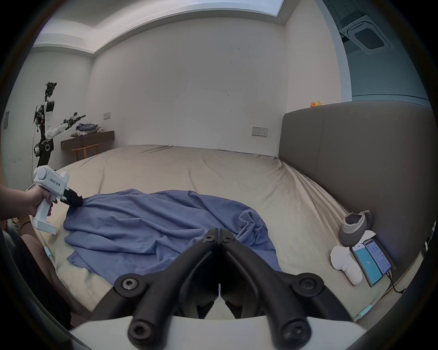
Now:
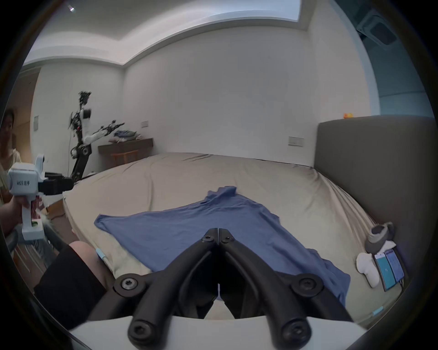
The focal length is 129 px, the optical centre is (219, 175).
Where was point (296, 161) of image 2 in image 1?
[260, 151]
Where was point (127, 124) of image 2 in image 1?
[89, 117]
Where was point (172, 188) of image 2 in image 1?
[121, 180]
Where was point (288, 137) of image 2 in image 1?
[252, 127]
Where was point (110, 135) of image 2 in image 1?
[72, 128]
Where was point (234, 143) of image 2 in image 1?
[195, 133]
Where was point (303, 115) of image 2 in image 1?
[268, 105]
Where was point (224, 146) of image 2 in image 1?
[185, 137]
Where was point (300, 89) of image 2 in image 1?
[267, 80]
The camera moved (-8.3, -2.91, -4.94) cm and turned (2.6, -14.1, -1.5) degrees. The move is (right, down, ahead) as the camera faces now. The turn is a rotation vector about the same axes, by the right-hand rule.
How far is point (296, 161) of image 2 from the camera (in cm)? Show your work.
Same point in image 1: (260, 151)
Lens distortion: too large to triangulate
Estimated depth: about 129.0 cm
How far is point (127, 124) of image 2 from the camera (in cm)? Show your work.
Same point in image 1: (89, 117)
Lens distortion: too large to triangulate
Estimated depth: about 193.6 cm
